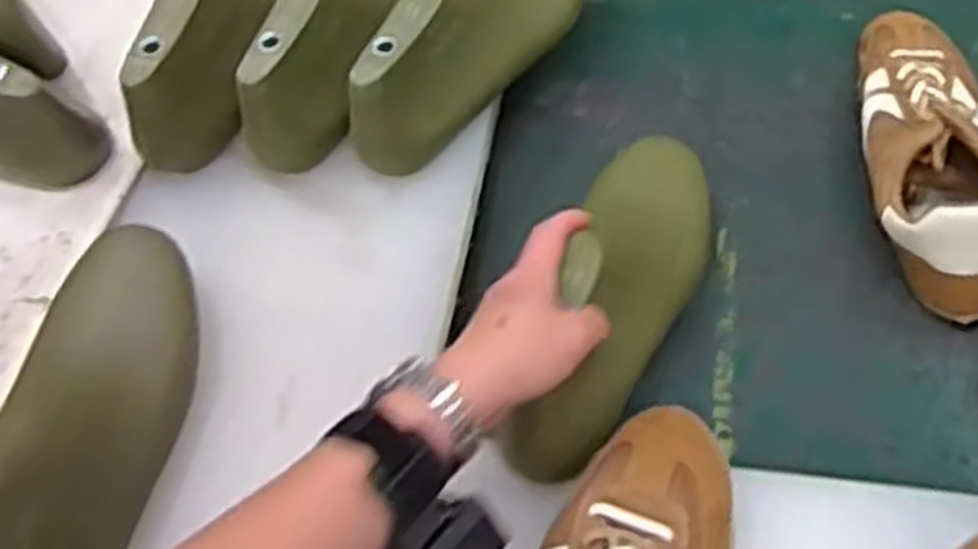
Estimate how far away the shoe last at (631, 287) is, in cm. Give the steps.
Edges: (677, 140), (554, 482)
True size ~ 21.8 cm
Size in pixels = sqrt((677 - 554)**2 + (482 - 140)**2) = 363 px
Focal length ~ 1020 px
Distance = focal length * true size / size in pixels = 1020 * 21.8 / 363 = 61.3 cm
